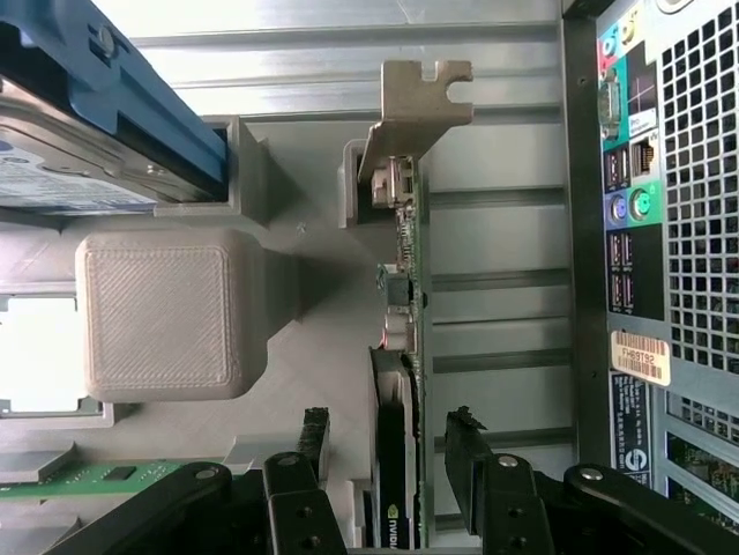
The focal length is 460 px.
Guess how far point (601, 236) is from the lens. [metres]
0.204
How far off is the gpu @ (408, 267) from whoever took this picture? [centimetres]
15.0
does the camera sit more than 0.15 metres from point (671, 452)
yes
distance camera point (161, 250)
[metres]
0.073
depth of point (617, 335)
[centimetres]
19.9
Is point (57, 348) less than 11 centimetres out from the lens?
no
